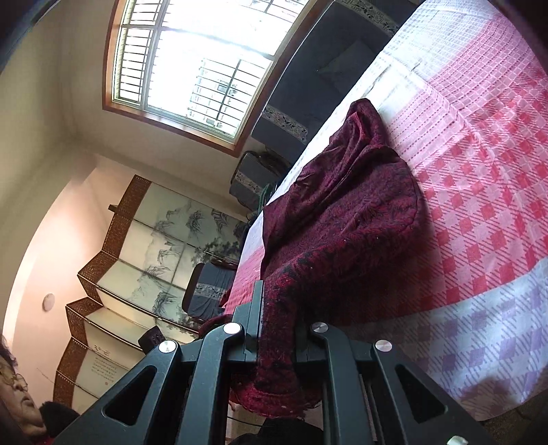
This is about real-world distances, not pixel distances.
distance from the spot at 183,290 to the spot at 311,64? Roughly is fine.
2.3 meters

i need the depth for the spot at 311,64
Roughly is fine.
0.9 meters

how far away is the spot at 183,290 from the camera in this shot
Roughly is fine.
2.1 meters

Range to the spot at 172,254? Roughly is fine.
2.1 meters

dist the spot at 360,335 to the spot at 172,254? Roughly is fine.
2.2 meters

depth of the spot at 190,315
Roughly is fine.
1.6 meters

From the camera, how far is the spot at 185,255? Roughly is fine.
2.1 meters

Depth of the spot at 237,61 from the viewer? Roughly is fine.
1.3 meters

